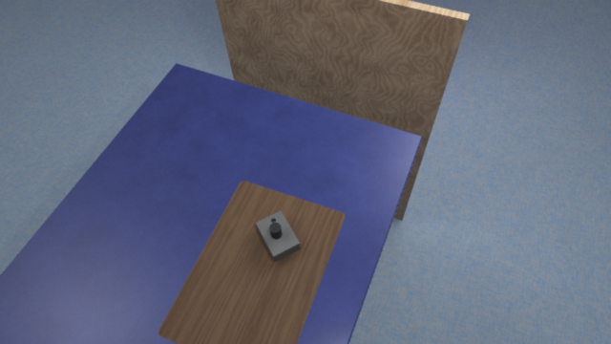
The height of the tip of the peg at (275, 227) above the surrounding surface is 2.4 cm.
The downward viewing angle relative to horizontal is 56 deg.
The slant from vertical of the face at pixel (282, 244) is 89 deg.
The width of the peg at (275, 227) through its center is 1.8 cm.
